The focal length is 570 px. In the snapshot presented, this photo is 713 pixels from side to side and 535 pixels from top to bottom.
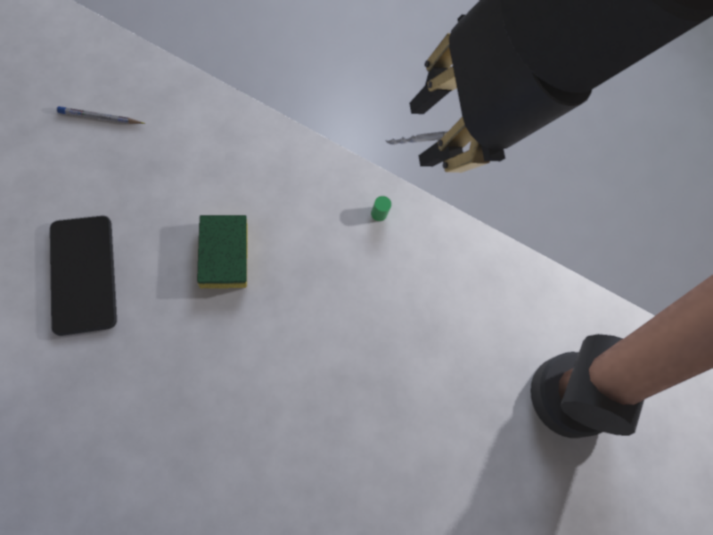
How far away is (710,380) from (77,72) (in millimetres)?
926

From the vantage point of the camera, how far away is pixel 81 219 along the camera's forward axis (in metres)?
0.686

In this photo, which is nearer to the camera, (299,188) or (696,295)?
(696,295)

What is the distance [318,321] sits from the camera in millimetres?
690

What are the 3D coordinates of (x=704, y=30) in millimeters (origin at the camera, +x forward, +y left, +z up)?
(1865, -1137, 773)

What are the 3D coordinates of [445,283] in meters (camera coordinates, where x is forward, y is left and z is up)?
(0.731, -0.114, -0.020)

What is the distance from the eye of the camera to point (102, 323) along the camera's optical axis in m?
0.646

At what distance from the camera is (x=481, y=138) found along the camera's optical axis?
0.326 metres

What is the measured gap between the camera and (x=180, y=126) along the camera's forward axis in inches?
29.91

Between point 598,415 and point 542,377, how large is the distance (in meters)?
0.090

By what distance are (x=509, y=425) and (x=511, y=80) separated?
0.489m

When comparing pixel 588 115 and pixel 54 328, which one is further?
pixel 588 115

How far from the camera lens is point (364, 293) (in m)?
0.711

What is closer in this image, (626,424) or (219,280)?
(626,424)

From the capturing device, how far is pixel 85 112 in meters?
0.738

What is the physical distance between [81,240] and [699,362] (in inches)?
25.37

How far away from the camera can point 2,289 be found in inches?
25.70

